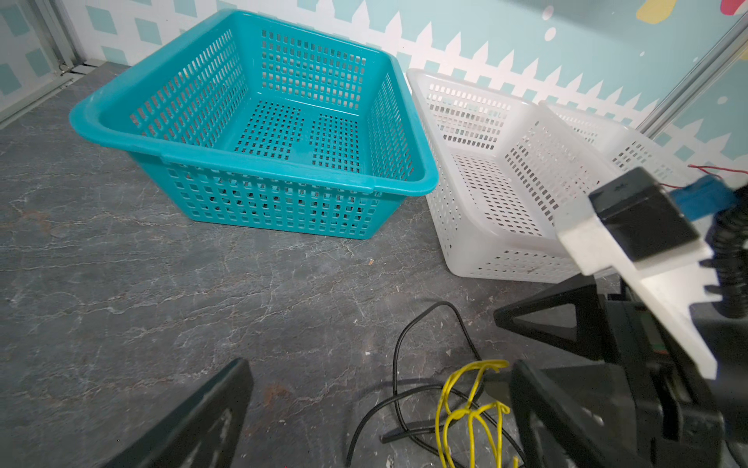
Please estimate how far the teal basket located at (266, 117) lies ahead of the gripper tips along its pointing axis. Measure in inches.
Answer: around 15.0 inches
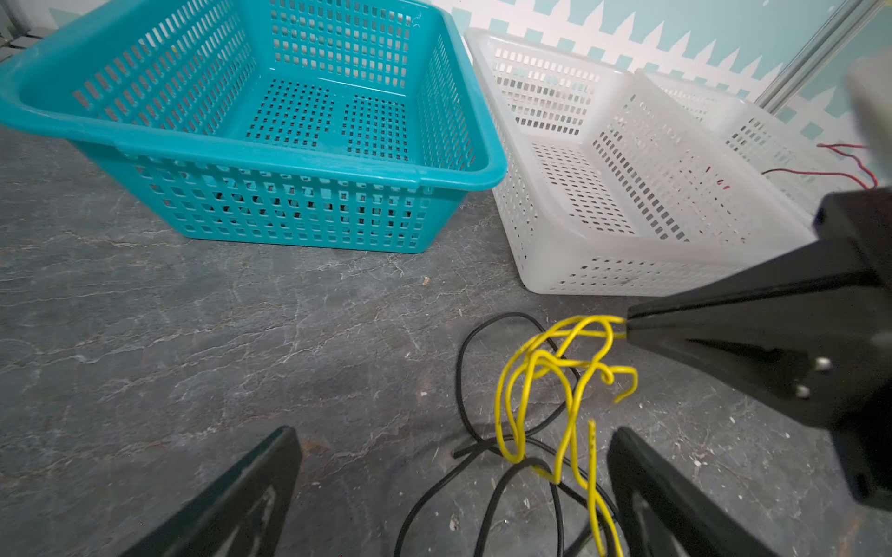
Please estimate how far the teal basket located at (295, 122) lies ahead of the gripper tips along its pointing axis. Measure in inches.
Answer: around 12.8 inches
